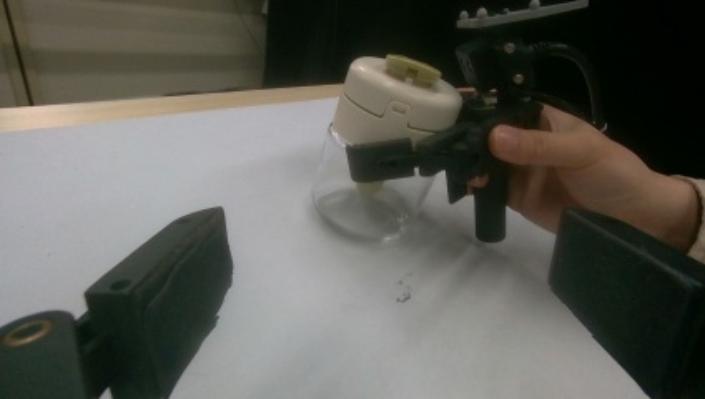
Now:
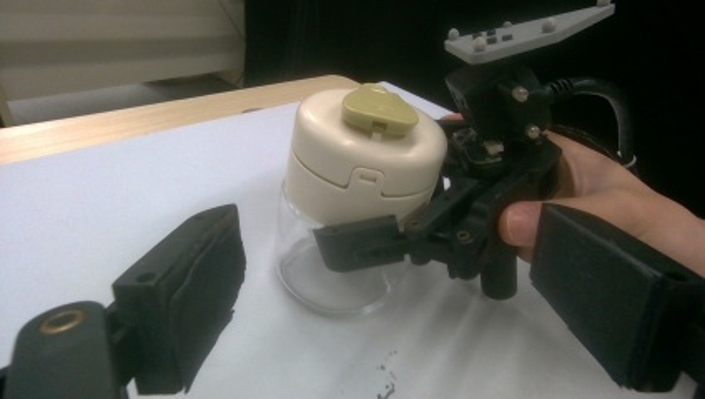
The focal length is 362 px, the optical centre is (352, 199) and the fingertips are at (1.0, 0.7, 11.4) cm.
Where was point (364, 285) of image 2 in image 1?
[384, 224]
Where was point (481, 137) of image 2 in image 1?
[480, 92]
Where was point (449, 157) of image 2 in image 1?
[461, 112]
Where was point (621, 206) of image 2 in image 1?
[582, 137]
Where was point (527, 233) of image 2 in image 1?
[510, 147]
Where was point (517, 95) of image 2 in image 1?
[507, 48]
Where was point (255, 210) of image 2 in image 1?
[281, 175]
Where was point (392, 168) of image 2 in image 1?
[418, 104]
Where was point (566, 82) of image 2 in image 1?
[544, 44]
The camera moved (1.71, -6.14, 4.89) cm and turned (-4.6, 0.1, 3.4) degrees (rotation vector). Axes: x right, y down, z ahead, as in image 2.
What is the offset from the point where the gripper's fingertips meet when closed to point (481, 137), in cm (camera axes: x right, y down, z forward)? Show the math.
In image 1: (480, 92)
Lens distortion: small
Without the rotation = (480, 92) rotated by (4.6, -0.1, -3.4) degrees = (475, 52)
Parallax in y = 52 - 137 = -85 px
Pixels from centre = 52 - 199 = -147 px
Depth = (focal length · move down - pixels from centre · move ahead) / parallax = (362 · (-6.14) - (-147) · 4.89) / (-85) = (-2222.68 - (-718.83)) / (-85) = -1503.85 / (-85) = 17.7 cm
Right of the camera = (x - centre x) · depth / focal length = (481 - 352) · 17.7 / 362 = 6.3 cm
Down from the camera = (y - centre y) · depth / focal length = (137 - 199) · 17.7 / 362 = -3.0 cm
Offset = (right, down, depth) - fingertips = (6.3, -3.0, 17.7) - (1.0, 0.7, 11.4) = (5.3, -3.7, 6.3) cm
Between the fingers? no
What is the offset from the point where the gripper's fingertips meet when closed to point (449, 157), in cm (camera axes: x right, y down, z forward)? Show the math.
In image 1: (461, 112)
Lens distortion: small
Without the rotation = (461, 112) rotated by (4.6, -0.1, -3.4) degrees = (457, 74)
Parallax in y = 74 - 157 = -83 px
Pixels from centre = 74 - 199 = -125 px
Depth = (focal length · move down - pixels from centre · move ahead) / parallax = (362 · (-6.14) - (-125) · 4.89) / (-83) = (-2222.68 - (-611.25)) / (-83) = -1611.43 / (-83) = 19.4 cm
Right of the camera = (x - centre x) · depth / focal length = (449 - 352) · 19.4 / 362 = 5.2 cm
Down from the camera = (y - centre y) · depth / focal length = (157 - 199) · 19.4 / 362 = -2.3 cm
Offset = (right, down, depth) - fingertips = (5.2, -2.3, 19.4) - (1.0, 0.7, 11.4) = (4.2, -3.0, 8.0) cm
Between the fingers? no
